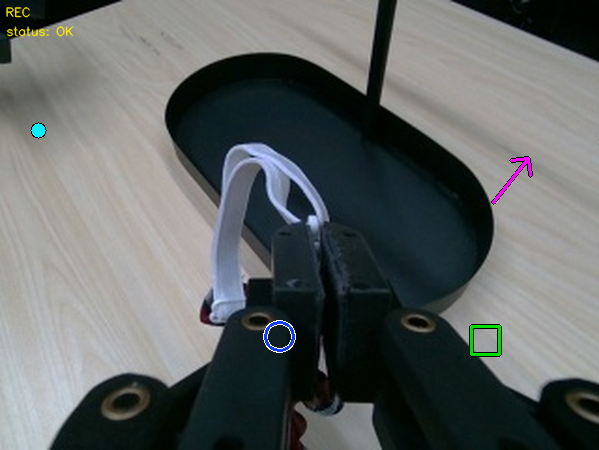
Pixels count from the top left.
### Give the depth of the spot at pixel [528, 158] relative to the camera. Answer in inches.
13.5

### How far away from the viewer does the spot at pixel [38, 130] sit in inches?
14.7

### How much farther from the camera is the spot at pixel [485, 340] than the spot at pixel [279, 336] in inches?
7.3

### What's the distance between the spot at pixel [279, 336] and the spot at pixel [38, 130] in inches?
16.1

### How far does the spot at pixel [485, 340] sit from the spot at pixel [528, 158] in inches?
6.8

